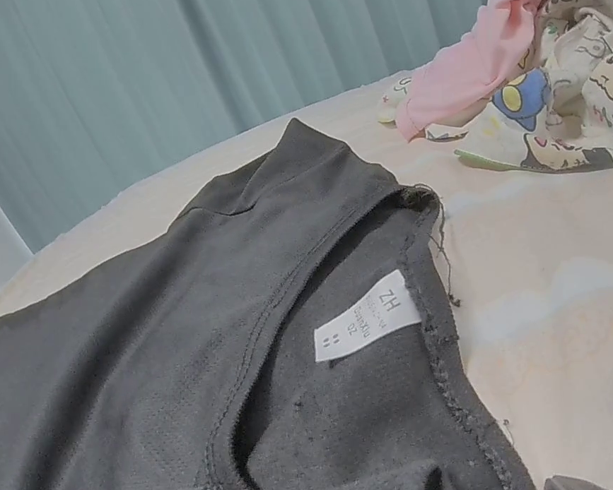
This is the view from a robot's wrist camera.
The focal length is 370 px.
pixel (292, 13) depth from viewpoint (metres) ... 1.382
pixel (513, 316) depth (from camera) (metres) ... 0.094
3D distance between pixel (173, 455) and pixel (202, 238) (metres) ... 0.187
